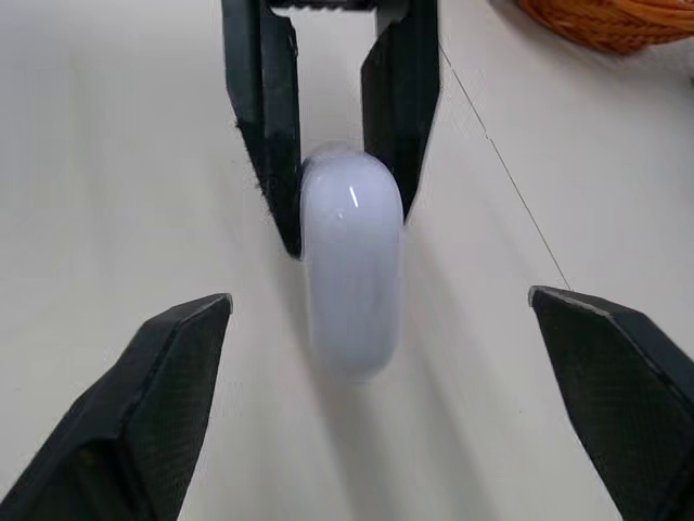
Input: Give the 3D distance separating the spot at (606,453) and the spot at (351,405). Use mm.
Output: 126 mm.
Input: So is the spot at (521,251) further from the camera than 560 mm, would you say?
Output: Nope.
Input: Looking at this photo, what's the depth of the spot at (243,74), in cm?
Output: 9.9 cm.
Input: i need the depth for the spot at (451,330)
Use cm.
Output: 22.0 cm.
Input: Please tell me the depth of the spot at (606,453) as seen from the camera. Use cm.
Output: 7.4 cm.
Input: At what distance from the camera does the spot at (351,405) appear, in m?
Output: 0.188 m.
